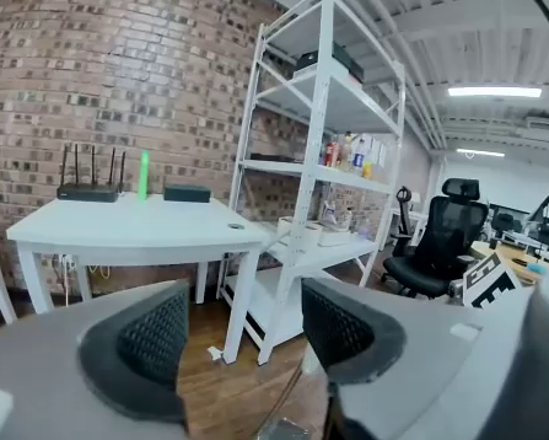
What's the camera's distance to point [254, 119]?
111.4 cm.

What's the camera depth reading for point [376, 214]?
About 277.9 cm from the camera.

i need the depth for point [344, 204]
Depth: 207.9 cm.

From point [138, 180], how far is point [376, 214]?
About 303.8 cm apart.

